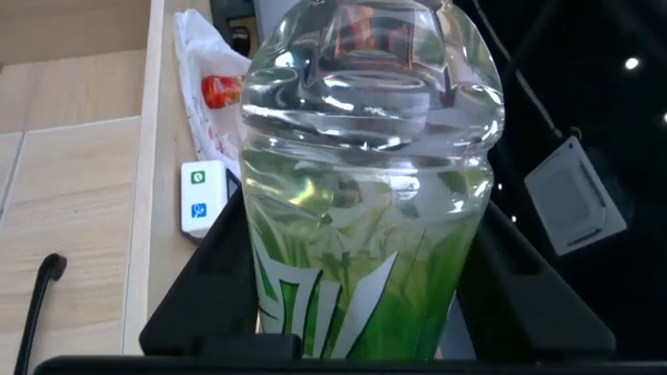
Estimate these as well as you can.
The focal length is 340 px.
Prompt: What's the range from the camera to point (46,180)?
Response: 0.370m

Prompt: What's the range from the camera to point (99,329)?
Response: 0.293m

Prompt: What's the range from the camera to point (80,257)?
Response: 0.325m

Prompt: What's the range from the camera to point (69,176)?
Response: 0.371m

